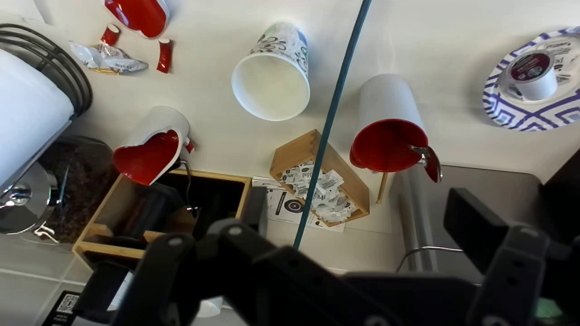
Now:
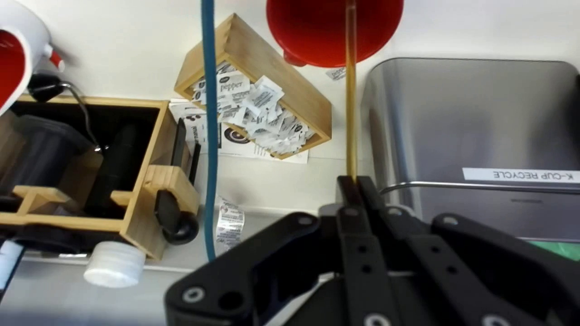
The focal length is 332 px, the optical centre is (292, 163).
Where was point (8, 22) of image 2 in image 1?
[175, 125]
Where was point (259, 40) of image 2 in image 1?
[328, 146]
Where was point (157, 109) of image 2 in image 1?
[242, 183]
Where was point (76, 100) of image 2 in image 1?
[186, 172]
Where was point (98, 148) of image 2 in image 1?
[189, 208]
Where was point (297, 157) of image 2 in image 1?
[337, 226]
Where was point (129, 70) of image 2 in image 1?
[231, 156]
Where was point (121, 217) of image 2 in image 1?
hidden
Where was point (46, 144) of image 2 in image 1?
[157, 202]
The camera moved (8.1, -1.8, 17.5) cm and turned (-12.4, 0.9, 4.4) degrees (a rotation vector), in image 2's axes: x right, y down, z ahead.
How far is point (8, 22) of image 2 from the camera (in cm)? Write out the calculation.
Same point in image 1: (175, 125)
Lens distortion: small
Corrected for the turn = (175, 125) rotated by (12.4, -0.9, -4.4) degrees = (158, 59)
Shift in x = 158 − 8 = 150 px
Pixels from centre = 158 − 292 = -134 px
Depth = (focal length × move right − pixels from centre × move ahead) / shift = (332 × 8.1 − (-134) × 17.5) / 150 = (2689.2 − (-2345)) / 150 = 5034.2 / 150 = 33.6 cm
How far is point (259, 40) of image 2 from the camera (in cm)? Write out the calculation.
Same point in image 1: (328, 146)
Lens distortion: small
Corrected for the turn = (328, 146) rotated by (12.4, -0.9, -4.4) degrees = (320, 69)
Shift in x = 320 − 259 = 61 px
Pixels from centre = 320 − 292 = 28 px
Depth = (focal length × move right − pixels from centre × move ahead) / shift = (332 × 8.1 − 28 × 17.5) / 61 = (2689.2 − 490) / 61 = 2199.2 / 61 = 36.1 cm
